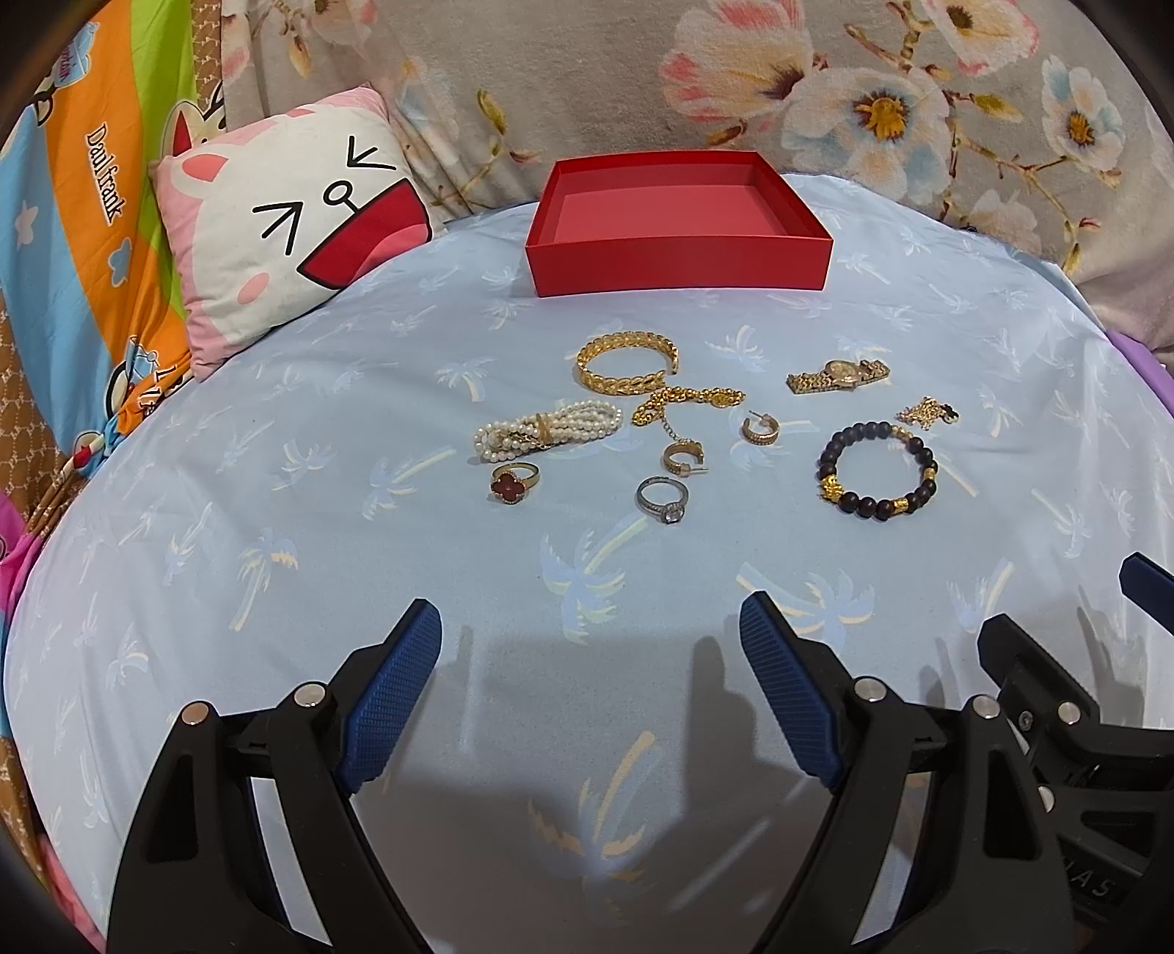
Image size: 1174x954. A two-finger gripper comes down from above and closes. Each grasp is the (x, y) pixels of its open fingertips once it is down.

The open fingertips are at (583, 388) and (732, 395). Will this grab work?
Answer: No

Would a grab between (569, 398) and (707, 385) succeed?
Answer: No

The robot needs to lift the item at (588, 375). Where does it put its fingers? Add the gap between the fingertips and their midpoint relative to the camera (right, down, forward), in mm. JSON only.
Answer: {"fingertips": [[564, 368], [691, 357]], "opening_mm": 74, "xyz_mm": [23, -66, 252]}

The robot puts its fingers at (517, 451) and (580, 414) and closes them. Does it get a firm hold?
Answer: No

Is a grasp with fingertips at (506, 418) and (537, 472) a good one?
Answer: Yes

